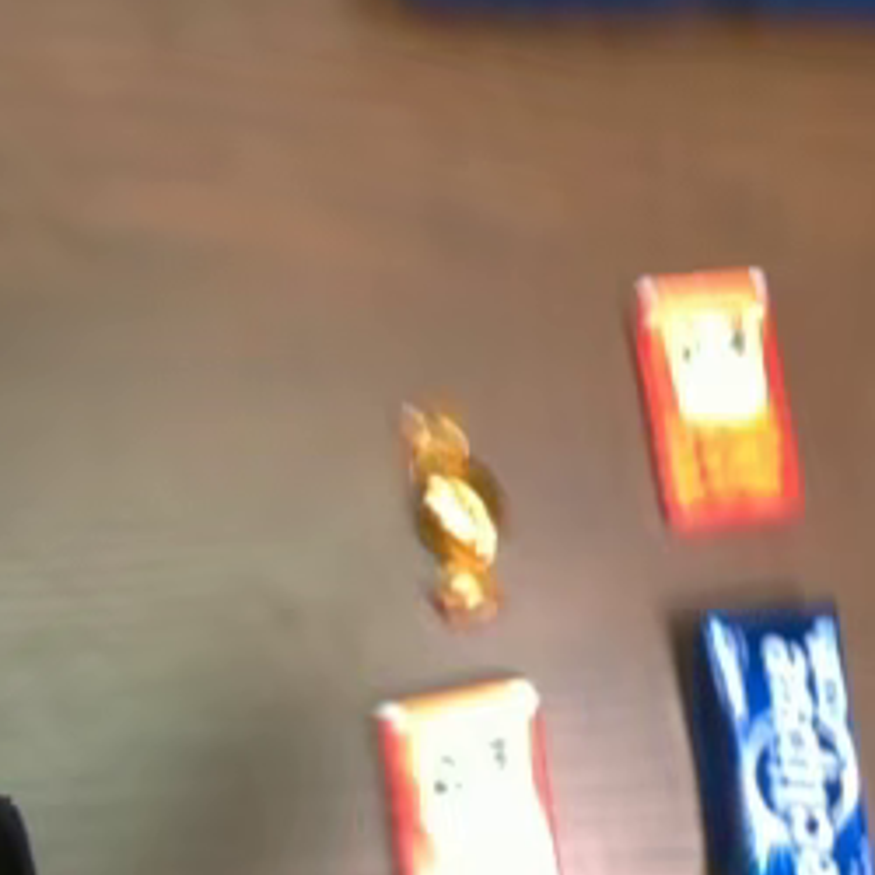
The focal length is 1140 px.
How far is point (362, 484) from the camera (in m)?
0.299
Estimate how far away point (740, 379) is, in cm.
33.2
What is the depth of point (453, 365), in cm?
31.3
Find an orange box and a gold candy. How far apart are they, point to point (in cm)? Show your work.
Orange box: at (708, 355), depth ≈ 33.0 cm
Gold candy: at (453, 488), depth ≈ 30.5 cm
Difference across the image ≈ 8.1 cm
Depth difference = 33.0 - 30.5 = 2.5 cm
Distance = √(difference across the image² + depth difference²) = √(8.1² + 2.5²) = 8.5 cm
